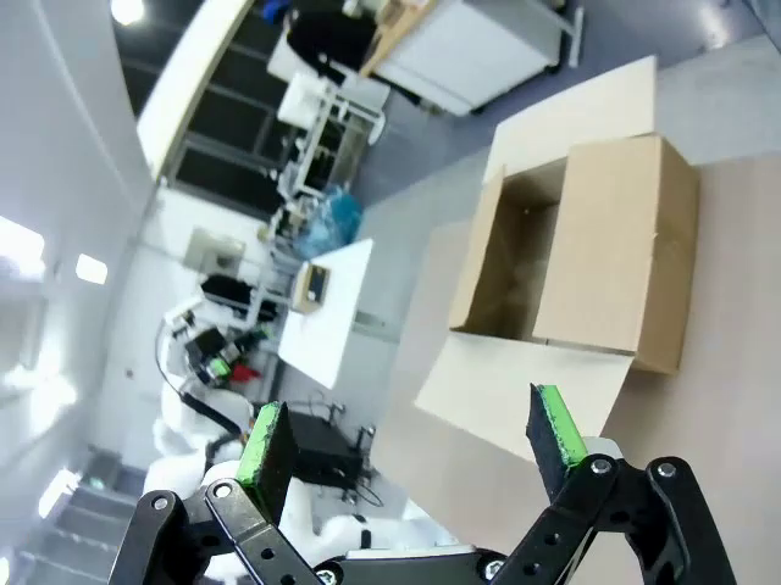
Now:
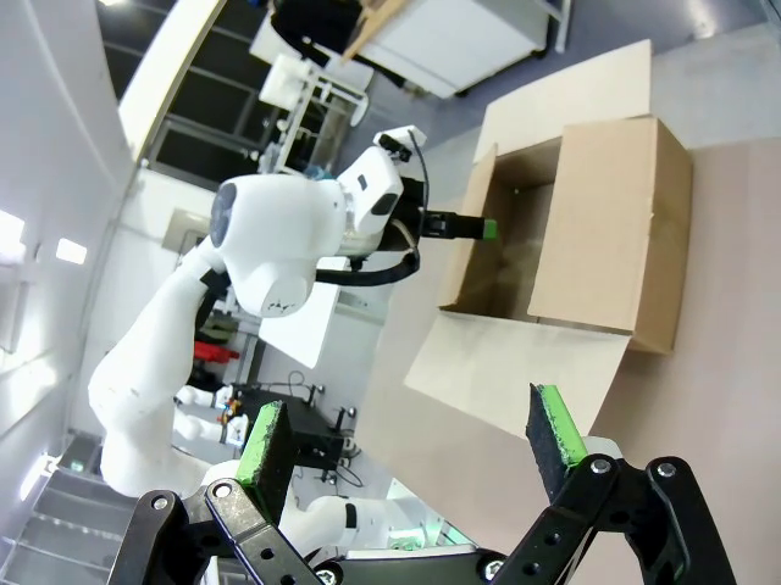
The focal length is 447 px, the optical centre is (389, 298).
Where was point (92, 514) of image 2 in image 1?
[112, 532]
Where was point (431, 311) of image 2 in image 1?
[443, 332]
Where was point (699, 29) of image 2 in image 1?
[710, 40]
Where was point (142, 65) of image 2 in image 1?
[159, 82]
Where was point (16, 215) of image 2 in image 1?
[37, 232]
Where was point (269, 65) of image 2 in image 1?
[286, 83]
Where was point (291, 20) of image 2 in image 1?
[306, 37]
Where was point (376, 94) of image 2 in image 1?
[393, 112]
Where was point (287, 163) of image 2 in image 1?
[306, 182]
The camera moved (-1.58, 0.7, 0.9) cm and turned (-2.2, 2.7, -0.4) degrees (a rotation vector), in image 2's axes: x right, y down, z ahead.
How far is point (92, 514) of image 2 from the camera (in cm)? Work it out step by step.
Match in image 1: (112, 532)
Lens distortion: too large to triangulate
Estimated depth ≈ 289.4 cm
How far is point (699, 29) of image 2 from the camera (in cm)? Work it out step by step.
Match in image 1: (710, 40)
Lens distortion: too large to triangulate
Estimated depth ≈ 125.1 cm
